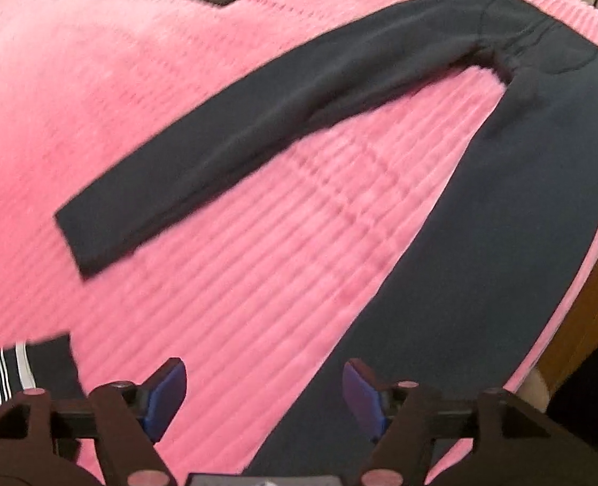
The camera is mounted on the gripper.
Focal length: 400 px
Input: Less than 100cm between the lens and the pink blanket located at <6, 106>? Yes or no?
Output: yes
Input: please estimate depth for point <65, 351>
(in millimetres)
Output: 325mm
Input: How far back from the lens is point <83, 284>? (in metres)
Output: 0.363m
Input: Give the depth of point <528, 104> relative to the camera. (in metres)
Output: 0.417m
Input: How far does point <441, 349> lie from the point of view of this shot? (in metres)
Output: 0.299m
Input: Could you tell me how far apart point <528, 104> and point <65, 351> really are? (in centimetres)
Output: 58.9cm
